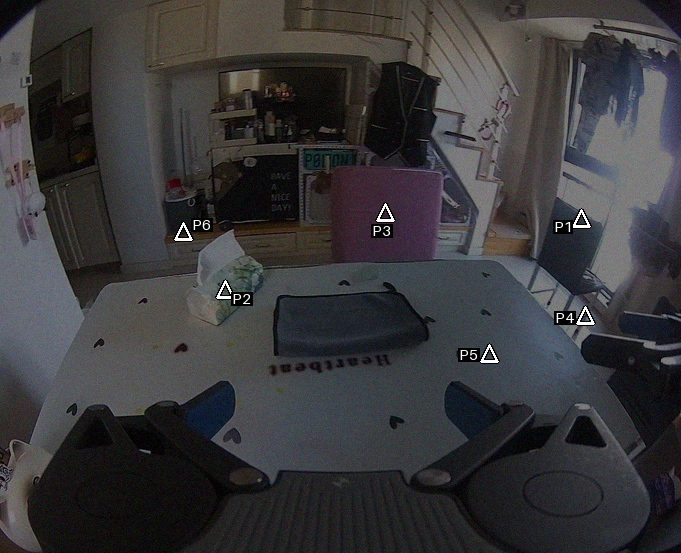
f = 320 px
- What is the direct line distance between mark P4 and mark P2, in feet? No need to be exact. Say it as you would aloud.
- Seven feet
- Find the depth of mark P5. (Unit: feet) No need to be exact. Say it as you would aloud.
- Two feet
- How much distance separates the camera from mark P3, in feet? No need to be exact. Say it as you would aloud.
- Seven feet
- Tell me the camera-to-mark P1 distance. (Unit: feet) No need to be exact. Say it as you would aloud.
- Four feet
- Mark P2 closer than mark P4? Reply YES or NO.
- YES
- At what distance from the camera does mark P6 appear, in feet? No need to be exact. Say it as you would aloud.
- Seven feet
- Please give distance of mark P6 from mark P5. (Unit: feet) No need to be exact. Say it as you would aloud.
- Seven feet
